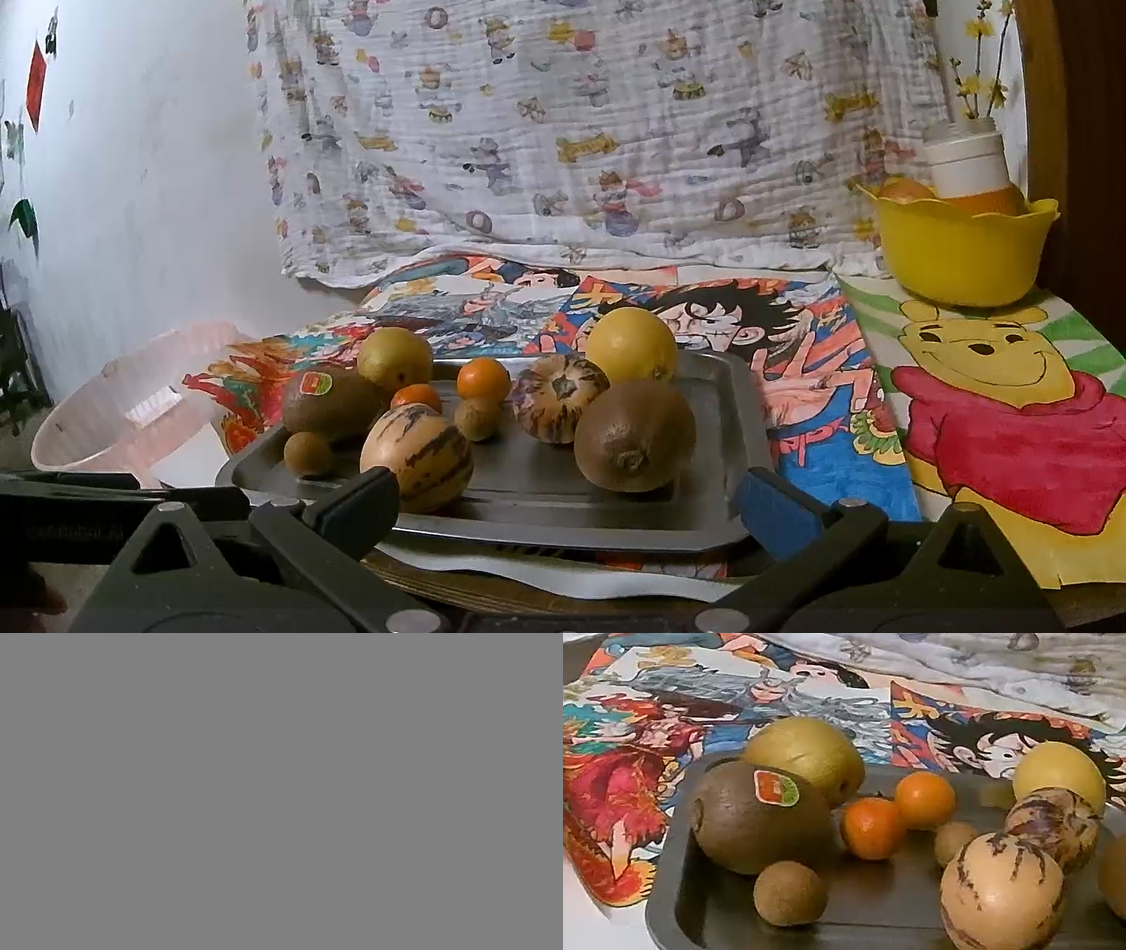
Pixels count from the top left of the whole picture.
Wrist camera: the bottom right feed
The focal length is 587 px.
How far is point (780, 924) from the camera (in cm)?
23.4
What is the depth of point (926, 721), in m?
0.488
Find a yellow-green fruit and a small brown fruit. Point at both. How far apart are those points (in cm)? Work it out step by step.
Yellow-green fruit: pixel (806, 756), depth ~ 29.7 cm
Small brown fruit: pixel (790, 893), depth ~ 23.0 cm
Gap across the image ~ 6.3 cm
Depth gap = 29.7 - 23.0 = 6.7 cm
Straight-line distance = sqrt(gap across the image**2 + depth gap**2) = sqrt(6.3**2 + 6.7**2) = 9.2 cm
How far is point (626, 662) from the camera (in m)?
0.513
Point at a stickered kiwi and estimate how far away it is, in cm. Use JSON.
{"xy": [754, 818], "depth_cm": 24.9}
